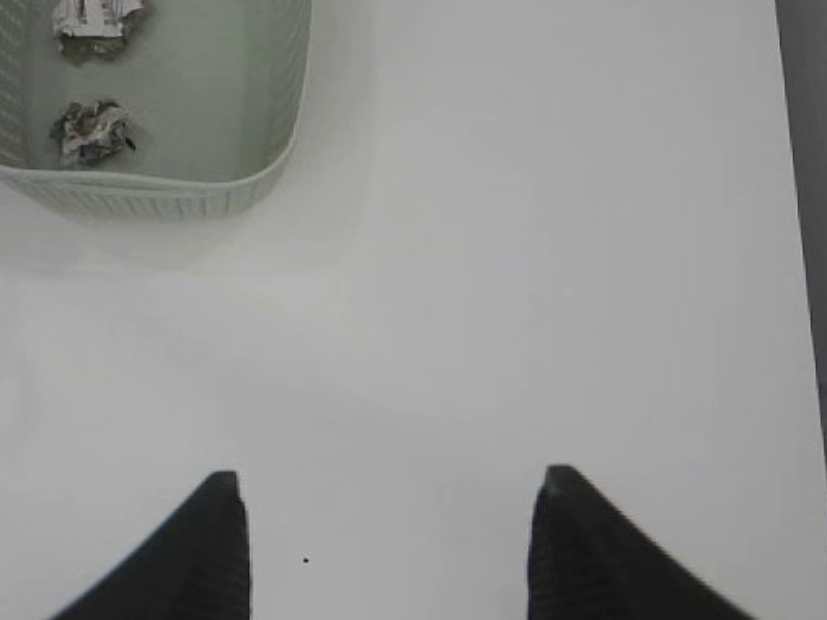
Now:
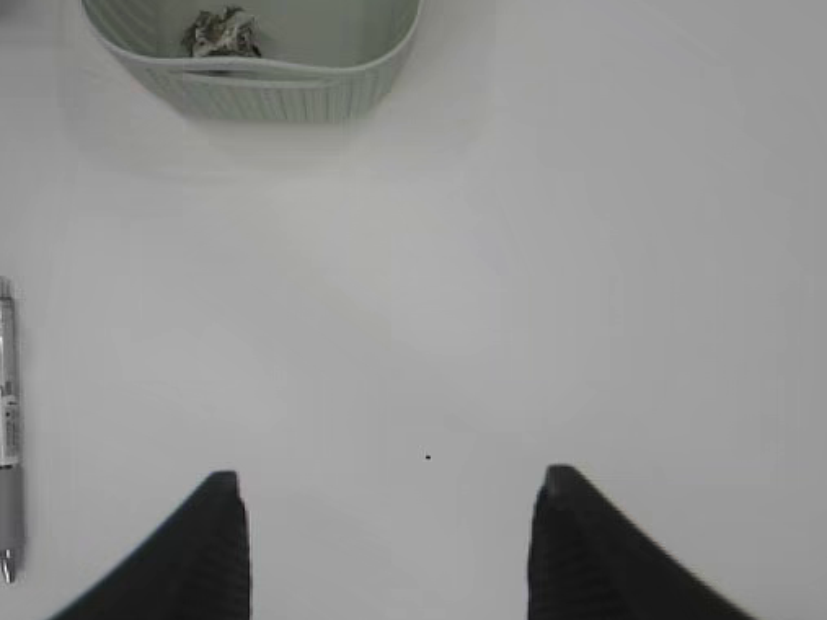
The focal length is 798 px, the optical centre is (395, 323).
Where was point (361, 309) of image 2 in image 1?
[243, 407]
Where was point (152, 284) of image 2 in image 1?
[17, 388]
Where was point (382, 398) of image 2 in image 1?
[265, 499]
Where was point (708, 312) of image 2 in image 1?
[578, 402]
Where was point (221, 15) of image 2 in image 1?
[93, 109]
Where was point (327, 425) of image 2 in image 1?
hidden
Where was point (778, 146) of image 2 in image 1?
[636, 243]
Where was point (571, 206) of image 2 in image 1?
[449, 301]
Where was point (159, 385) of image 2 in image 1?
[24, 496]
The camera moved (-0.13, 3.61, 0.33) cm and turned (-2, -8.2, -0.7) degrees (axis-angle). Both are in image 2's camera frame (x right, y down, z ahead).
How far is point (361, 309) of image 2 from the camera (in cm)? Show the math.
Match in image 1: (243, 407)
Lens distortion: small
Corrected for the turn = (243, 407) rotated by (2, 8.2, 0.7) degrees = (358, 377)
Shift in y = 377 − 309 = 68 px
Pixels from centre = 377 − 323 = 54 px
Depth = (focal length × move down − pixels from centre × move ahead) ÷ shift = (798 × 3.61 − 54 × 0.33) ÷ 68 = (2880.78 − 17.82) ÷ 68 = 2862.96 ÷ 68 = 42.1 cm
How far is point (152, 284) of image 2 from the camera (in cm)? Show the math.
Match in image 1: (17, 388)
Lens distortion: small
Corrected for the turn = (17, 388) rotated by (2, 8.2, 0.7) degrees = (149, 354)
Shift in y = 354 − 284 = 70 px
Pixels from centre = 354 − 323 = 31 px
Depth = (focal length × move down − pixels from centre × move ahead) ÷ shift = (798 × 3.61 − 31 × 0.33) ÷ 70 = (2880.78 − 10.23) ÷ 70 = 2870.55 ÷ 70 = 41.0 cm
